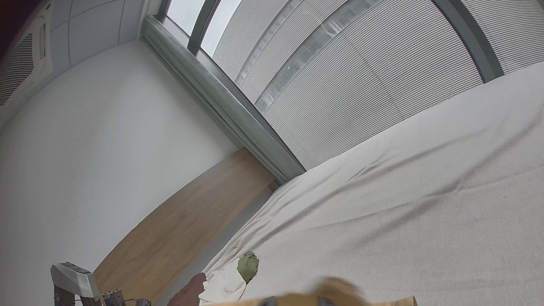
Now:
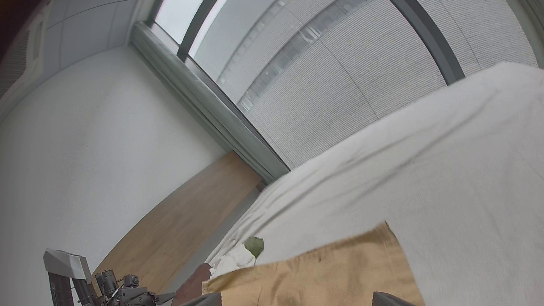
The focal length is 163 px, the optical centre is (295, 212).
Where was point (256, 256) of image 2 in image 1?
[247, 282]
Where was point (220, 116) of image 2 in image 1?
[232, 111]
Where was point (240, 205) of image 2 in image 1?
[250, 206]
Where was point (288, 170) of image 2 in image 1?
[303, 170]
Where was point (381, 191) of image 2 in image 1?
[413, 229]
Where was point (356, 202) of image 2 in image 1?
[374, 238]
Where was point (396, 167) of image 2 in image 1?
[436, 190]
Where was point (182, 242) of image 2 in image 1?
[186, 243]
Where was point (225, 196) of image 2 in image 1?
[234, 197]
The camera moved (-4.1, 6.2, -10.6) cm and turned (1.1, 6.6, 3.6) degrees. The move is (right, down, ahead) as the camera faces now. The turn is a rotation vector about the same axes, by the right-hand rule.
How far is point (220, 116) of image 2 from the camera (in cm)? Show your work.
In image 1: (232, 111)
Lens distortion: too large to triangulate
Estimated depth ~ 111.4 cm
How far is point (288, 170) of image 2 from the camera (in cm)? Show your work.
In image 1: (303, 170)
Lens distortion: small
Corrected for the turn = (303, 170) rotated by (-1.1, -6.6, -3.6) degrees = (282, 173)
Parallax in x = 282 - 288 = -6 px, too small to triangulate
Estimated depth ~ 135.7 cm
